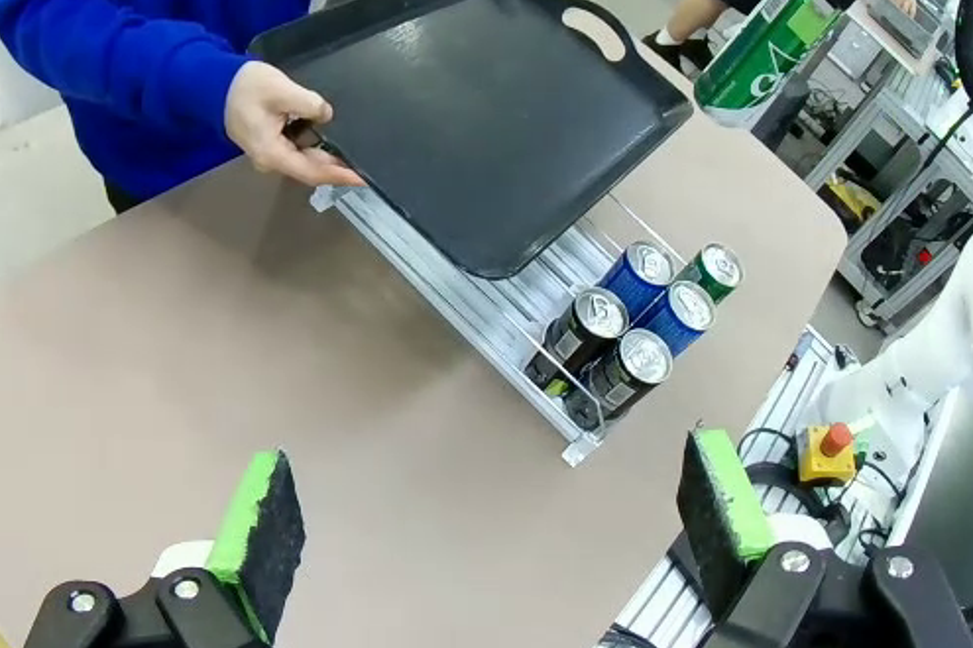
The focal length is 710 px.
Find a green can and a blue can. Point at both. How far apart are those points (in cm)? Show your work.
Green can: at (718, 268), depth ≈ 65.6 cm
Blue can: at (683, 317), depth ≈ 60.7 cm
Gap across the image ≈ 7.0 cm
Depth gap = 65.6 − 60.7 = 4.9 cm
Total distance = √(gap across the image² + depth gap²) = √(7.0² + 4.9²) = 8.5 cm
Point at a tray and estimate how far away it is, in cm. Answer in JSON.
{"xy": [486, 116], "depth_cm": 62.9}
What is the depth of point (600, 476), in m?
0.652
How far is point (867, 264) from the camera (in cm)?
230.6
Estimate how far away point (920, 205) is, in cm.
216.9
